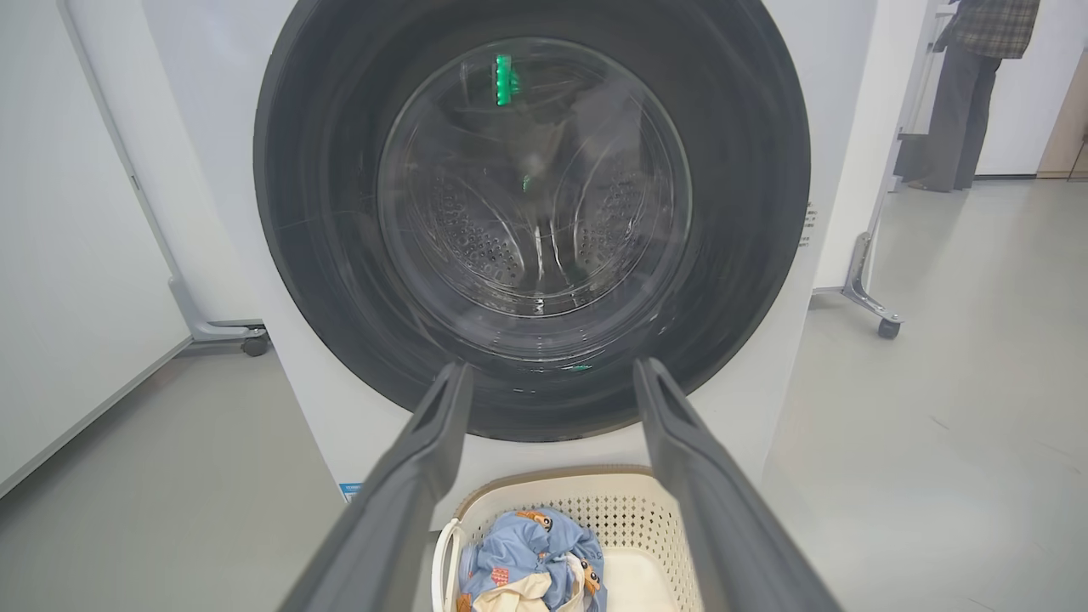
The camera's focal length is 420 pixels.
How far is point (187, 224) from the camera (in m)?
1.014
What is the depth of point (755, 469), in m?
0.576
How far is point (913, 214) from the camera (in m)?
1.973
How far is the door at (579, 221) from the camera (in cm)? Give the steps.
Real size ≈ 48.0 cm
Edges: (262, 221), (801, 221)
Size in the image = 801 - 262 = 539 px
Depth = focal length · real size / size in the image = 420 · 48.0 / 539 = 37.4 cm
